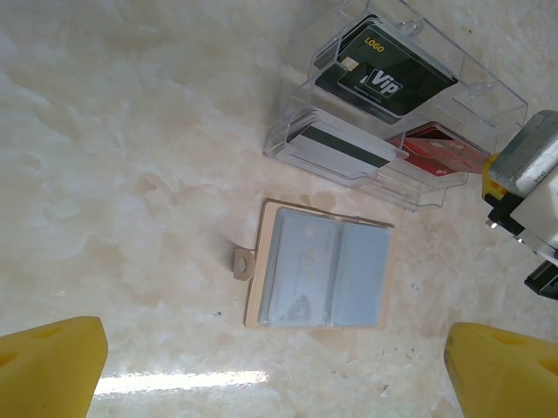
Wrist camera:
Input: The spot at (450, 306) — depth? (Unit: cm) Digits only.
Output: 41.1
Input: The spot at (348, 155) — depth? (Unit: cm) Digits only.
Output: 28.0
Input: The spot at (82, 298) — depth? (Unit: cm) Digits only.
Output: 21.7
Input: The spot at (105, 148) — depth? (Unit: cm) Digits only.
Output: 22.3
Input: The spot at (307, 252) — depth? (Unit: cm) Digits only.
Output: 29.6
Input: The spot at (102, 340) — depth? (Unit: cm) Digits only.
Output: 9.4
